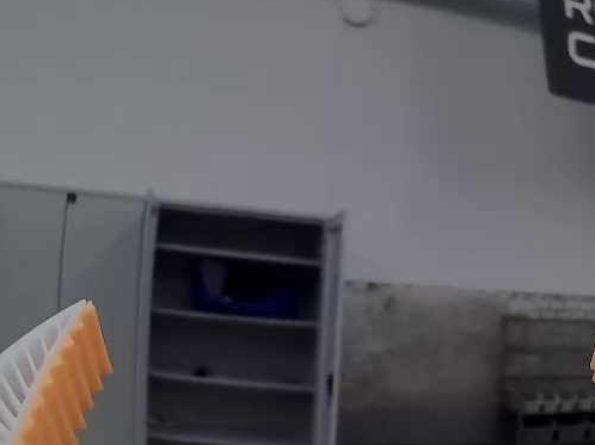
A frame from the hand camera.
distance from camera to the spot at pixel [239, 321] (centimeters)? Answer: Approx. 365.1 centimeters.
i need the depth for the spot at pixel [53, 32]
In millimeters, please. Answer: Approx. 3516 millimeters.
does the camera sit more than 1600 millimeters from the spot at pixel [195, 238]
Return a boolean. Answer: True
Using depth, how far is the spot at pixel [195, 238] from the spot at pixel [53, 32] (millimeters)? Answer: Approx. 1524 millimeters.
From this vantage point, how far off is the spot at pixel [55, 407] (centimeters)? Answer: Approx. 9.8 centimeters.
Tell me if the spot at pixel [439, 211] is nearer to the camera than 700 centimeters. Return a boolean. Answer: True
